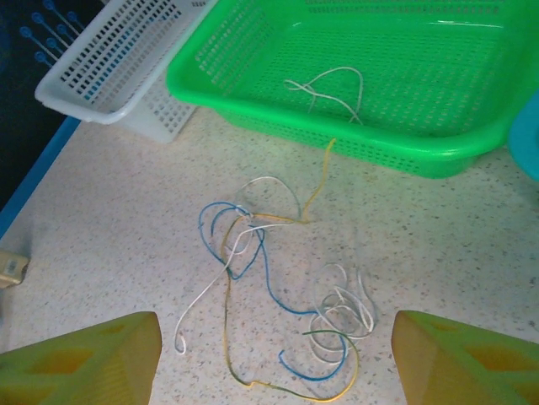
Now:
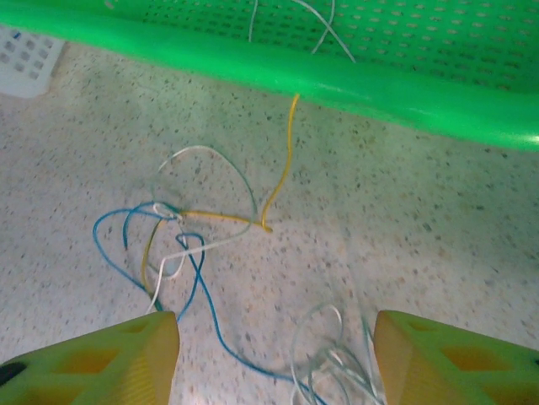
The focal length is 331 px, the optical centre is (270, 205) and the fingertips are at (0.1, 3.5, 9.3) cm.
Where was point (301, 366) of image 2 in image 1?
[318, 308]
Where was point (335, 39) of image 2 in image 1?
[358, 121]
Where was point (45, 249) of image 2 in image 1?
[155, 234]
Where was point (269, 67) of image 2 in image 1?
[316, 124]
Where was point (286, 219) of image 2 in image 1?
[318, 221]
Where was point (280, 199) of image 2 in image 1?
[316, 209]
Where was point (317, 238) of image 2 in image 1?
[337, 232]
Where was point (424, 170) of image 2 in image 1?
[405, 195]
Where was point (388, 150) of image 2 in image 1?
[384, 184]
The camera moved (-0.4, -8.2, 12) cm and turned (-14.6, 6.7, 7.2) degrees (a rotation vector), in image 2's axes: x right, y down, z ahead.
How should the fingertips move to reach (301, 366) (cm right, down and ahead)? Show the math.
Same point in image 1: (318, 308)
Lens distortion: small
With the camera's turn undone = (318, 308) rotated by (14.6, -6.7, -7.2) degrees = (284, 216)
Shift in y = 216 − 366 = -150 px
Pixels from centre = 216 − 205 = 11 px
Depth = (focal length × move down − pixels from centre × move ahead) / shift = (331 × (-8.2) − 11 × 12) / (-150) = (-2714.2 − 132) / (-150) = -2846.2 / (-150) = 19.0 cm
Right of the camera = (x − centre x) × depth / focal length = (301 − 270) × 19.0 / 331 = 1.8 cm
Down from the camera = (y − centre y) × depth / focal length = (366 − 205) × 19.0 / 331 = 9.2 cm
Offset = (right, down, depth) − fingertips = (1.8, 9.2, 19.0) − (0.1, 3.5, 9.3) = (1.7, 5.7, 9.7) cm
Between the fingers? no
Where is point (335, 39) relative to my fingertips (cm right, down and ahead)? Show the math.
Same point in image 1: (358, 121)
Lens distortion: small
With the camera's turn undone = (358, 121) rotated by (14.6, -6.7, -7.2) degrees = (307, 17)
Shift in x = 307 − 335 = -28 px
Pixels from centre = 307 − 270 = 37 px
Depth = (focal length × move right − pixels from centre × move ahead) / shift = (331 × (-0.4) − 37 × 12) / (-28) = (-132.4 − 444) / (-28) = -576.4 / (-28) = 20.6 cm
Right of the camera ≈ 4.1 cm
Down from the camera ≈ -10.5 cm
Offset = (right, down, depth) − fingertips = (4.1, -10.5, 20.6) − (0.1, 3.5, 9.3) = (4.0, -14.0, 11.3) cm
Between the fingers? no
